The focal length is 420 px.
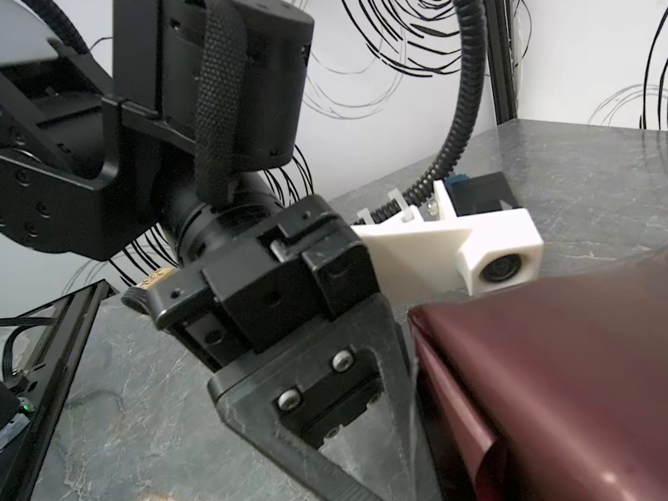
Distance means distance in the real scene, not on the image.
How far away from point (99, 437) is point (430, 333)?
323 millimetres

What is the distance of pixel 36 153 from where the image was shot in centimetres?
20.3

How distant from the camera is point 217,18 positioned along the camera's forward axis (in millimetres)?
161

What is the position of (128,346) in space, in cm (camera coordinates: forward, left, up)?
(47.0, 20.4, -9.5)

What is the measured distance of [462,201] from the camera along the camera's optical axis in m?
0.177

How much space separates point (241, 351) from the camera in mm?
155

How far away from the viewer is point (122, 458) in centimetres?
31.7

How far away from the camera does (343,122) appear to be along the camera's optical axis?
0.716m

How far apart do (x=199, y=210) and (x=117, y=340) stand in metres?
0.360

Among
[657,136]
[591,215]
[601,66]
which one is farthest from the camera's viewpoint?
[601,66]

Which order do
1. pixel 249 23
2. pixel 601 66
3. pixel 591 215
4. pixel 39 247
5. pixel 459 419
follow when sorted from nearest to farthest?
pixel 459 419 → pixel 249 23 → pixel 39 247 → pixel 591 215 → pixel 601 66

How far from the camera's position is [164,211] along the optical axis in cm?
21.9

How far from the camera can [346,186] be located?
741 millimetres

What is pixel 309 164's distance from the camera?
719 mm

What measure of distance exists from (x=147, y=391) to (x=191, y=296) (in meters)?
0.289

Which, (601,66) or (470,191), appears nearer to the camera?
(470,191)

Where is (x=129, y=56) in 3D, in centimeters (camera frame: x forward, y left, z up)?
(18.8, 7.6, 6.9)

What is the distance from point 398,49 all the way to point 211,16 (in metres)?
0.620

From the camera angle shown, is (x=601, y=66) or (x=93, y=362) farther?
(x=601, y=66)

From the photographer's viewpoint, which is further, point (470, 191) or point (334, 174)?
point (334, 174)

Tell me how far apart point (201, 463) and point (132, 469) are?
0.182 feet

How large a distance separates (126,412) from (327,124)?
49.3 cm

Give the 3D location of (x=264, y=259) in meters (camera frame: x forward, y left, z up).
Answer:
(0.136, 0.020, -0.003)
